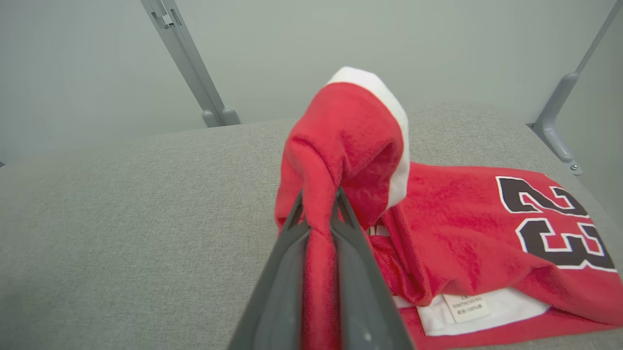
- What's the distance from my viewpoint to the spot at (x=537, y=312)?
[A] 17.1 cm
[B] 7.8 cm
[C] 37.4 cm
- A
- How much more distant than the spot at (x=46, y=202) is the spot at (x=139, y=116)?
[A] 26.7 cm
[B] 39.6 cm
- B
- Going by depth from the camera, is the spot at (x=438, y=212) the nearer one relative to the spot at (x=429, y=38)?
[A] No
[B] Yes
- B
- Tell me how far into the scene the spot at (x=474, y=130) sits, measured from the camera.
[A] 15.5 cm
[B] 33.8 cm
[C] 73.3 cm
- B
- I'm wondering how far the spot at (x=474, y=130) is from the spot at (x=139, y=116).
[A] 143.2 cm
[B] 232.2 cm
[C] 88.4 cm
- C
